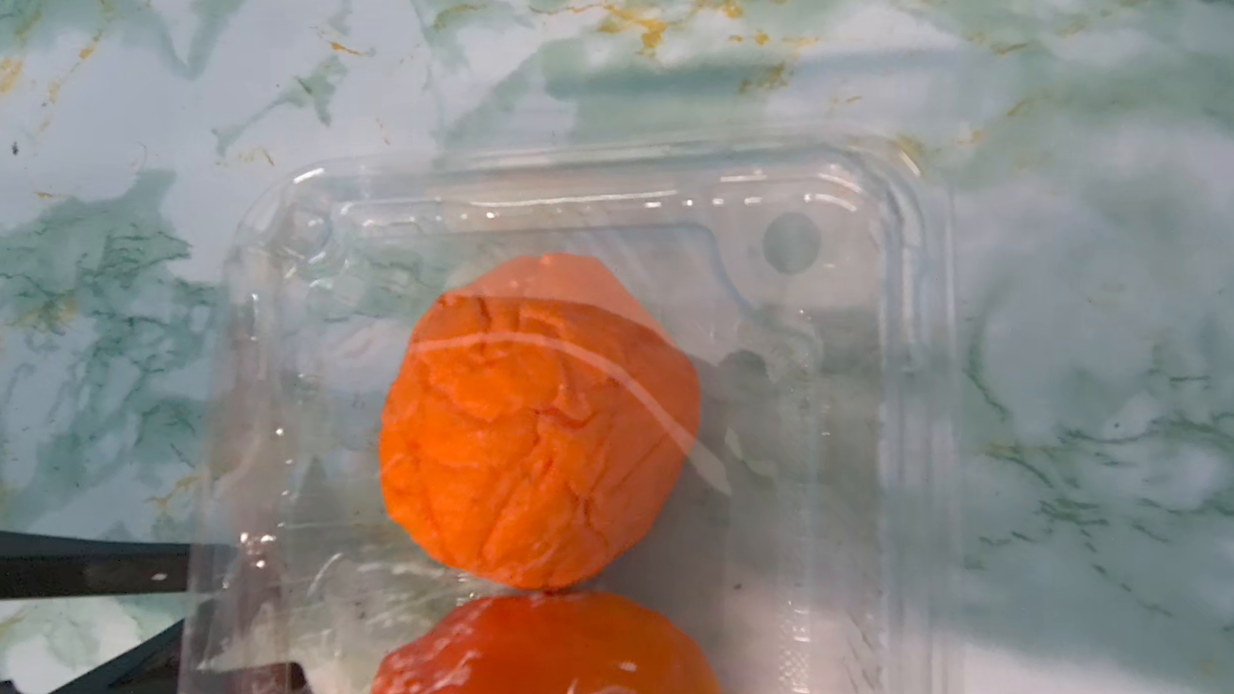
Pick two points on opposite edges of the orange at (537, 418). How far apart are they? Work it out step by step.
True span ≈ 6.0 cm
Endpoints: (403, 364), (677, 475)
Span in pixels = √((677 − 403)² + (475 − 364)²) = 296 px
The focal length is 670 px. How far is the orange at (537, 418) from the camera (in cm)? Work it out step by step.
Depth = focal length × true span / span in pixels = 670 × 6.0 / 296 = 13.6 cm
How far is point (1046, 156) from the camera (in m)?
0.161
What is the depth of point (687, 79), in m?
0.185
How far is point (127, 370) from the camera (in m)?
0.221
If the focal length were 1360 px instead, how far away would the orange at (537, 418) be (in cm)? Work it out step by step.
Depth = focal length × true span / span in pixels = 1360 × 6.0 / 296 = 27.6 cm
